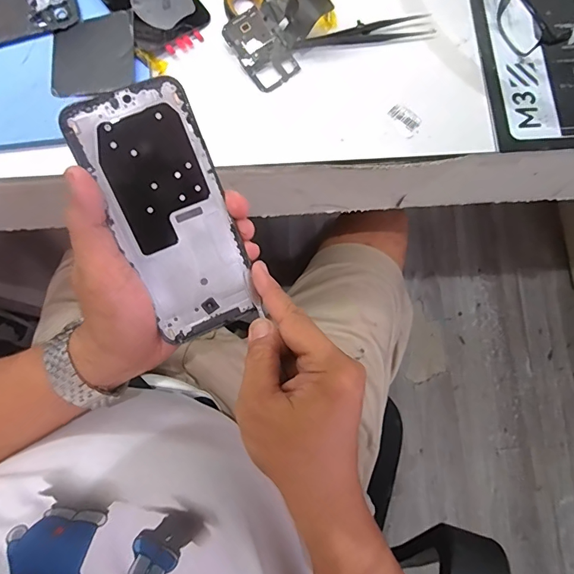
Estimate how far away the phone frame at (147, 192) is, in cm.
27.3
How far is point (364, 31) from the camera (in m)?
0.368
